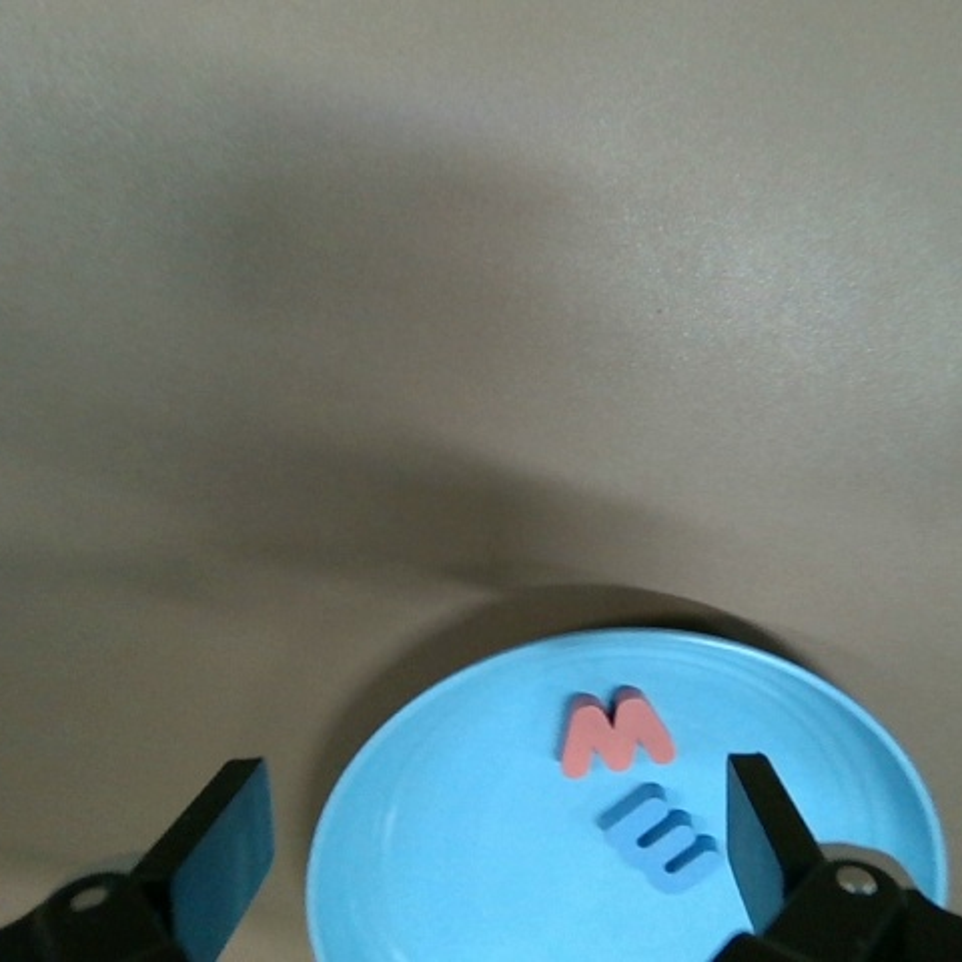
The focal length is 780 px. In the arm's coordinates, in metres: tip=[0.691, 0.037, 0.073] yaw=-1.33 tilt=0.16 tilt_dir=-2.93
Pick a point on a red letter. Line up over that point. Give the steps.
Red letter: pixel (634, 726)
Spot straight below the gripper: (514, 610)
Error right in the picture: about 0.037 m
Error up in the picture: about -0.035 m
Picture right, in the arm's axes = (cos(yaw), sin(yaw)) = (cos(-1.33), sin(-1.33)) = (0.238, -0.971)
Picture up, in the arm's axes = (-sin(yaw), cos(yaw)) = (0.971, 0.238)
Move = error right * picture right + error up * picture up = 0.037 * (0.238, -0.971) + (-0.035) * (0.971, 0.238) = (-0.025, -0.044) m
Goal = tip + move = (0.691, 0.037) + (-0.025, -0.044) = (0.666, -0.007) m
Distance to move = sqrt((-0.025)^2 + (-0.044)^2) = 0.051 m
Lined up before moving (within 0.02 m)? 0.051 >= 0.02, so no
